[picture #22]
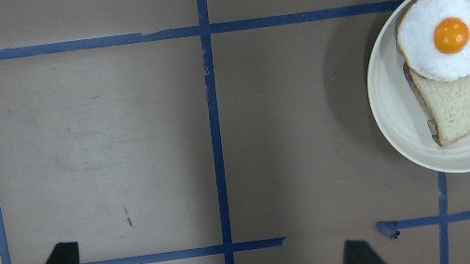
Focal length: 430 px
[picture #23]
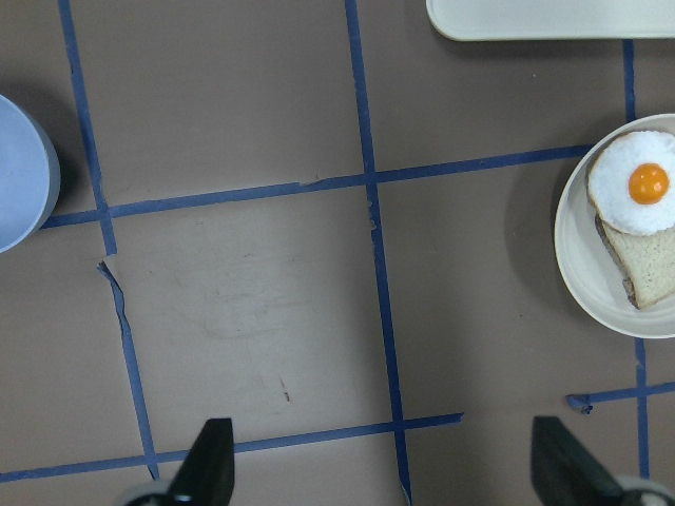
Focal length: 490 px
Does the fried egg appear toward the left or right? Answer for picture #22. Right.
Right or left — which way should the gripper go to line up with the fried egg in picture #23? Right.
